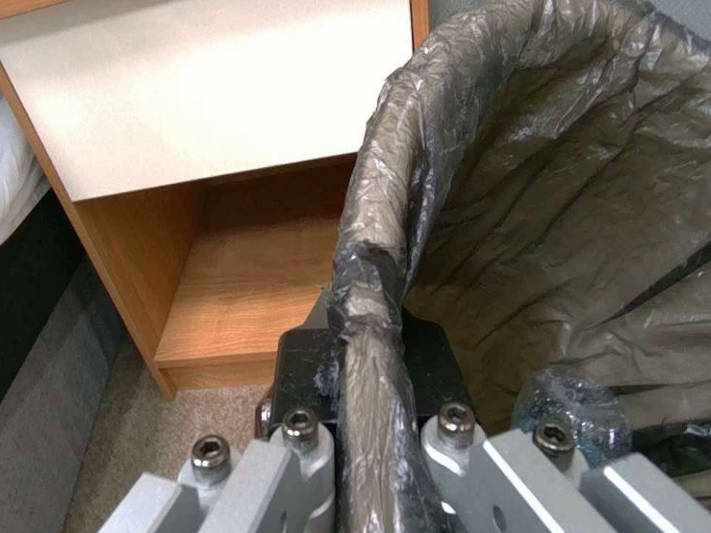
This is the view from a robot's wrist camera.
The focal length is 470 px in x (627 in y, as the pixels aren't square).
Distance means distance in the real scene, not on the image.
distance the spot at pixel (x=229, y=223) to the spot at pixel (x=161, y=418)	0.25 metres
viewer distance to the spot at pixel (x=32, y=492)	0.51 metres
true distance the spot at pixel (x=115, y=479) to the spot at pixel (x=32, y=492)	0.10 metres
